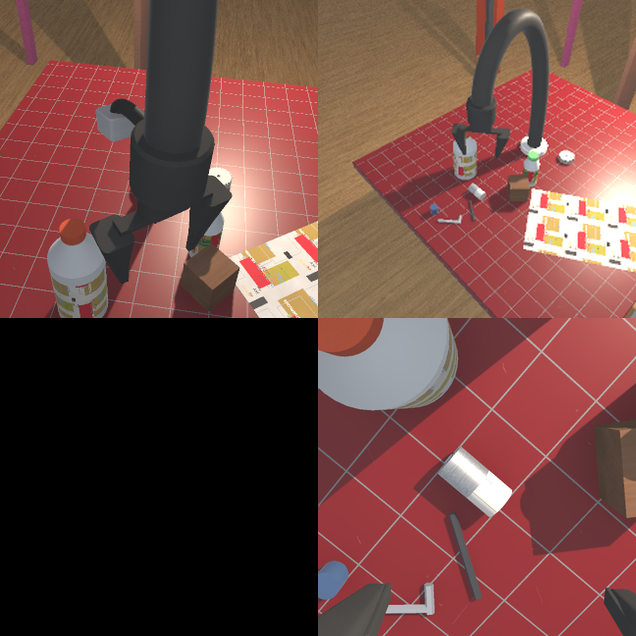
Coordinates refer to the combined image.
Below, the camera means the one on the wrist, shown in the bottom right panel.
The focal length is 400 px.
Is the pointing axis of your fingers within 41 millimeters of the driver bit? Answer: No.
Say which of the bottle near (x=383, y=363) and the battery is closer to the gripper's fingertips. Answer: bottle
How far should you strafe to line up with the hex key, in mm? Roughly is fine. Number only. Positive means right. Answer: -52
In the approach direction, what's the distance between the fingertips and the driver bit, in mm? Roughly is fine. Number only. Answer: 161
